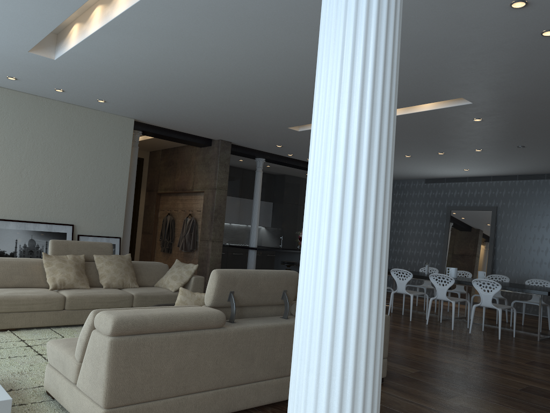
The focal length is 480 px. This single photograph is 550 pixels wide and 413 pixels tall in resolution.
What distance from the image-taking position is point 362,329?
87 centimetres

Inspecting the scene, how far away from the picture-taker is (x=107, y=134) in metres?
7.76

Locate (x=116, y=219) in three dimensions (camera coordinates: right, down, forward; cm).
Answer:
(-262, 21, 788)

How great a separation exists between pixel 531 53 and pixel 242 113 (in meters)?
4.00

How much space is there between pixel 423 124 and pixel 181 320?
17.3ft

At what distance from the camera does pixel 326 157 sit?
91 centimetres

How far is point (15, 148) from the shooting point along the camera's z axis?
6865mm

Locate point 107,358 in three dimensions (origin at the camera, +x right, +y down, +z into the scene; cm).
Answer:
(-89, 81, 253)

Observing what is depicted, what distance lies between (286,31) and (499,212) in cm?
840

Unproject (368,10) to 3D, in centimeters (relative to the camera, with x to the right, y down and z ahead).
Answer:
(18, -37, 91)

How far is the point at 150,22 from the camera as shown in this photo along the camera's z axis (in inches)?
166

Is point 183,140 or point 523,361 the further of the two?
point 183,140

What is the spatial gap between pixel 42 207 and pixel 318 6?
5.36m

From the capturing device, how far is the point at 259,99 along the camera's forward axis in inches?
249

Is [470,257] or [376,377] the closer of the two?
[376,377]

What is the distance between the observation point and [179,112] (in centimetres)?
740

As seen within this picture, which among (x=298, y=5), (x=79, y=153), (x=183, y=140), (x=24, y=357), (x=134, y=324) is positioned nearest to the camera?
(x=134, y=324)

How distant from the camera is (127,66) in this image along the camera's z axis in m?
5.46

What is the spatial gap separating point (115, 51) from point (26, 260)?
8.77ft

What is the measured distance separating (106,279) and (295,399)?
18.0 ft

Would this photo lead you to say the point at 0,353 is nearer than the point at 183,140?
Yes

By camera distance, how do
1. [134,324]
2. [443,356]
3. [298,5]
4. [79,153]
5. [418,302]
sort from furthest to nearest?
[418,302]
[79,153]
[443,356]
[298,5]
[134,324]

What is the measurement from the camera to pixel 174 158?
10507mm
